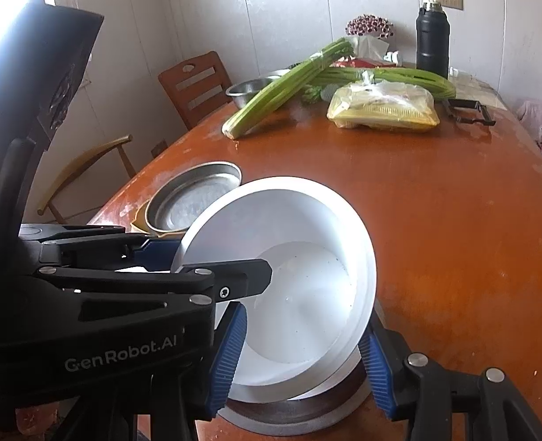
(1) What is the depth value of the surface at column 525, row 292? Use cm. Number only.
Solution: 18.0
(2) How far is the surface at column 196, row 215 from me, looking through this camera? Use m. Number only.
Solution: 0.335
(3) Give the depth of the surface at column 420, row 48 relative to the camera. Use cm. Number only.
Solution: 58.8
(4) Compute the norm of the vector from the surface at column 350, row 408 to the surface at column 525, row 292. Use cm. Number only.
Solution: 22.6
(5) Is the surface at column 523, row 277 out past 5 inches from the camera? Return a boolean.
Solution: true
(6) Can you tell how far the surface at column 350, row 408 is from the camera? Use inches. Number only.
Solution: 5.1
